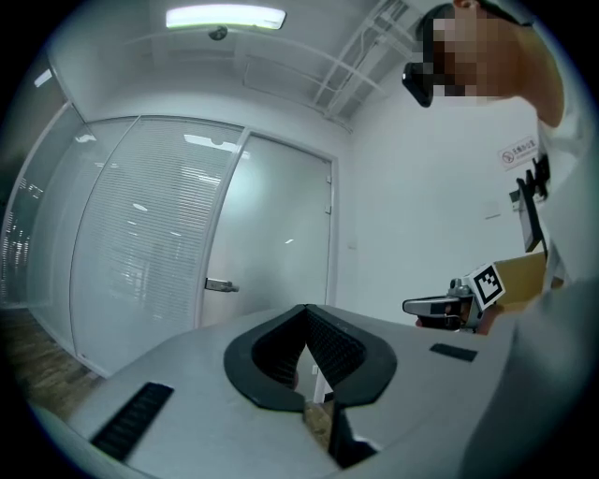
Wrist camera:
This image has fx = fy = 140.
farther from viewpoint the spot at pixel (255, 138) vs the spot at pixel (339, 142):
The spot at pixel (339, 142)
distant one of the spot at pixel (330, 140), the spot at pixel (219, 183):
The spot at pixel (330, 140)
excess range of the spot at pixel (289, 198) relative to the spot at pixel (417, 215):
35.5 centimetres
